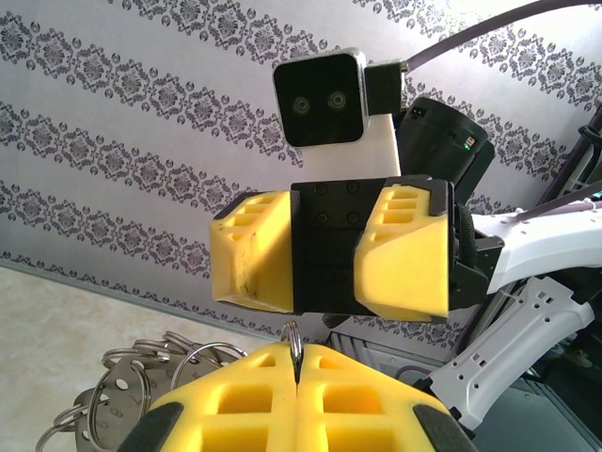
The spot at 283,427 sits 58 mm from the camera.
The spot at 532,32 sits 600 mm from the camera.
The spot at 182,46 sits 574 mm from the camera.
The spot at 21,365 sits 451 mm from the camera.
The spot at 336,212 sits 186 mm from the camera.
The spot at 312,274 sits 193 mm from the camera.
